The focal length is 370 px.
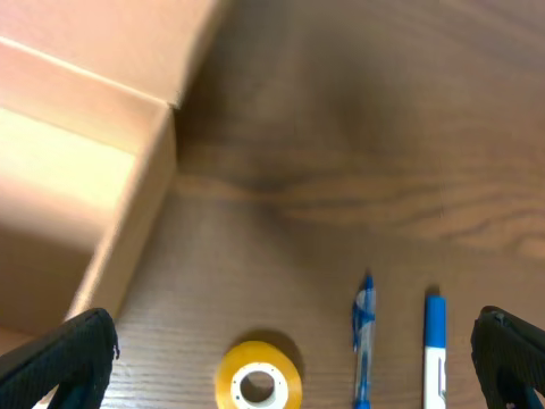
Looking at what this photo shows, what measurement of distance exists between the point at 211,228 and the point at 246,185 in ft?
0.14

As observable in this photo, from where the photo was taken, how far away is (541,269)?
321 mm

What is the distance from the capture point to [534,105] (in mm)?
355

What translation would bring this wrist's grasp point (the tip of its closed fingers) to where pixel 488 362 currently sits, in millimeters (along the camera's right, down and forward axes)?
(48, 4, -9)

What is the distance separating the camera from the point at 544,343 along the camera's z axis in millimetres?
69

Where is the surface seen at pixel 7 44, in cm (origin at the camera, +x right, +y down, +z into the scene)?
(-11.7, -7.0, 16.7)

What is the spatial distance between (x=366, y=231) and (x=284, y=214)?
68 millimetres

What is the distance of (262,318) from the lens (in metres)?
0.26

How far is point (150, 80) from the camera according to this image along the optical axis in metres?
0.18

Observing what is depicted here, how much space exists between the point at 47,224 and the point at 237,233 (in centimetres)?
12.3

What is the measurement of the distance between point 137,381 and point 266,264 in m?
0.11

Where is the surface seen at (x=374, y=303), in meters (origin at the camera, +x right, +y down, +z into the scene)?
(0.078, 0.076, 0.277)

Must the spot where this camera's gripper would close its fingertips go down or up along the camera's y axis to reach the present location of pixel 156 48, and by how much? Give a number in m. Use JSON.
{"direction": "up", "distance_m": 0.112}

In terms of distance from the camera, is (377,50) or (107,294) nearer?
(107,294)

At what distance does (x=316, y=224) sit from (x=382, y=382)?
5.06 inches

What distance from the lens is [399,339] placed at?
0.925 ft

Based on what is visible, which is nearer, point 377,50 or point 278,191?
point 278,191

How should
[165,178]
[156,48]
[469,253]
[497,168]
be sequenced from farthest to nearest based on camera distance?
[497,168] → [469,253] → [165,178] → [156,48]

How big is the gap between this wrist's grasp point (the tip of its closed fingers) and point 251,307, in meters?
0.17

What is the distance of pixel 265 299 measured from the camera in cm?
26.6

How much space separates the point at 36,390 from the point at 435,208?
11.92 inches

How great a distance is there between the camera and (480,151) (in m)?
0.33

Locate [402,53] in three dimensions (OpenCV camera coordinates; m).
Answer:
(0.120, -0.139, 0.331)

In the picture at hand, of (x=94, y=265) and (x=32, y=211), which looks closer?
(x=94, y=265)

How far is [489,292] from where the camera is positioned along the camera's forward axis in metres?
0.31

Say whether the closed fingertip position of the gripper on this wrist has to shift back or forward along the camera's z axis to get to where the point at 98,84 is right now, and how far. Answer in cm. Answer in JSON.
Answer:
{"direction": "forward", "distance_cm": 8.0}

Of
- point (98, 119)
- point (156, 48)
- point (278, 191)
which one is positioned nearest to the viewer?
point (156, 48)
